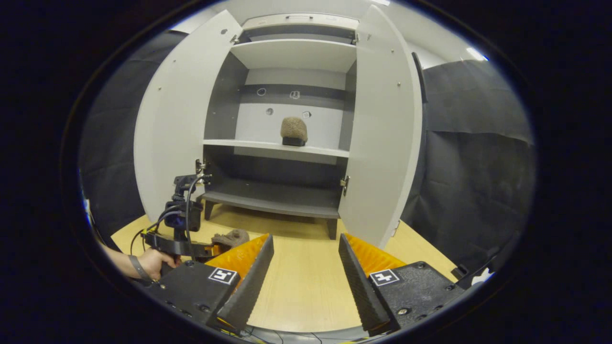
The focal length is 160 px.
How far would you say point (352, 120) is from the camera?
1.502 ft

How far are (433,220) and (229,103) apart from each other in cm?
153.4

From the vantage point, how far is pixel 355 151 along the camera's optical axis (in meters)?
0.347

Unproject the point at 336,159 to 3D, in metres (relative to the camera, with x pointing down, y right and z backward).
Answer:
(-0.079, 0.123, -0.633)

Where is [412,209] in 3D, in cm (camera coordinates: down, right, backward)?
(32.5, 88.7, -103.2)

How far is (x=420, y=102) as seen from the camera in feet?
0.433

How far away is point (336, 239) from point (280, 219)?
0.229 metres

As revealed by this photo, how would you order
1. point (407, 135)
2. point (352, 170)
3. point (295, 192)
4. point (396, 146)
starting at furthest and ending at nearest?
point (295, 192) > point (352, 170) > point (396, 146) > point (407, 135)

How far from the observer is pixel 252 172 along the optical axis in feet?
2.158

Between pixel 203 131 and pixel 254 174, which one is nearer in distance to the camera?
pixel 203 131

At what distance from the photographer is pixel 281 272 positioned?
12.00 inches

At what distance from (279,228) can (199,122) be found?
0.483 meters

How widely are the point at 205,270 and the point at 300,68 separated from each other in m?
0.816

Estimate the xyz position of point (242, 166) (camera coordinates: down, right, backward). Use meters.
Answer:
(-0.050, -0.295, -0.650)

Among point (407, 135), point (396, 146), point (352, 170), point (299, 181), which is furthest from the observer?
point (299, 181)

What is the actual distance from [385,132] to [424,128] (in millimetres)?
1069

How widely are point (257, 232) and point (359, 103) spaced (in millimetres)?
531

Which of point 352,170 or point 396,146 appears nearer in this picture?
point 396,146

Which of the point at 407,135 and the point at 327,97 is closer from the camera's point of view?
the point at 407,135

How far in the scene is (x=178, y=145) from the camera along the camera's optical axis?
0.946 feet

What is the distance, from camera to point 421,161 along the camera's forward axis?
925mm

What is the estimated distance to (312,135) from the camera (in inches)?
25.46

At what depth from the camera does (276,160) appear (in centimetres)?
64.2
